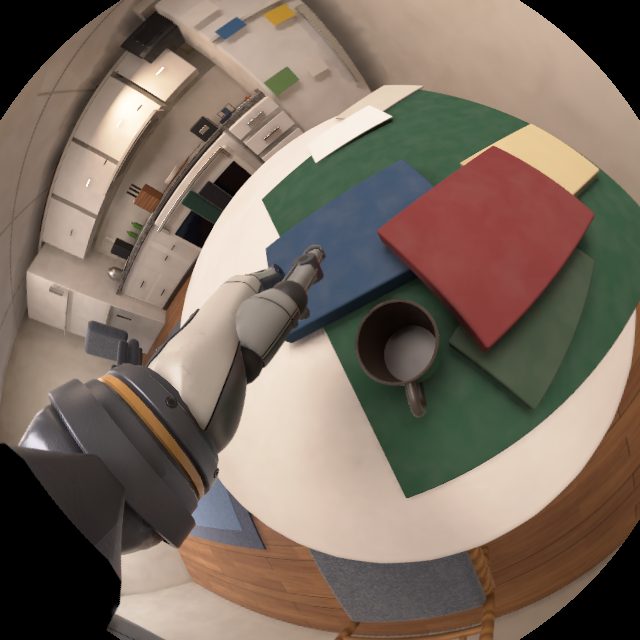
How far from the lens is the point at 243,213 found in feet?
2.23

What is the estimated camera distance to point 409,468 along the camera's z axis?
233mm

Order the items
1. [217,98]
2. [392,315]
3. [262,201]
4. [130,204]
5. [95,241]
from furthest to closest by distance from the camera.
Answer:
1. [95,241]
2. [130,204]
3. [217,98]
4. [262,201]
5. [392,315]

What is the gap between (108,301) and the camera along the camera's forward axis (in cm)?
217.5

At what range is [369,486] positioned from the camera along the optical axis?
0.837ft

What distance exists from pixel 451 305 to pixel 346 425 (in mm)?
217

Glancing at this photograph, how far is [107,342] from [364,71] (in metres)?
4.45

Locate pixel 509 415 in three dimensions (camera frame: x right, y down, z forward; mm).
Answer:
(224, 113, 185)

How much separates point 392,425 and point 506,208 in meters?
0.32

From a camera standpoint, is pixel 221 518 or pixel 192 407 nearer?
pixel 192 407

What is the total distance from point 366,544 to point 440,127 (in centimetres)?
82.3

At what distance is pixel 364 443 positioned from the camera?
0.923ft

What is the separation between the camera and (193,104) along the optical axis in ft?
4.96

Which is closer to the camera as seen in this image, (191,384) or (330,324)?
(191,384)

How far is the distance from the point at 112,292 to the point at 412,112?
12.335ft

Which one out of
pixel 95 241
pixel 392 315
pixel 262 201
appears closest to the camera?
pixel 392 315

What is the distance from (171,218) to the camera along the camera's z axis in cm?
175.6

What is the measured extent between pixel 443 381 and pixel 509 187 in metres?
0.28

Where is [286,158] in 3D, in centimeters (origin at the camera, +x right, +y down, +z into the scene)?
(-11.9, -57.2, 65.8)

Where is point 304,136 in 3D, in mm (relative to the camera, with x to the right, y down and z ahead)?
(-58, -688, 656)

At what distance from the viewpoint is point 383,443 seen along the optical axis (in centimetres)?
26.3

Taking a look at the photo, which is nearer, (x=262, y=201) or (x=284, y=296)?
(x=284, y=296)

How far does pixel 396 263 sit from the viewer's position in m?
0.29
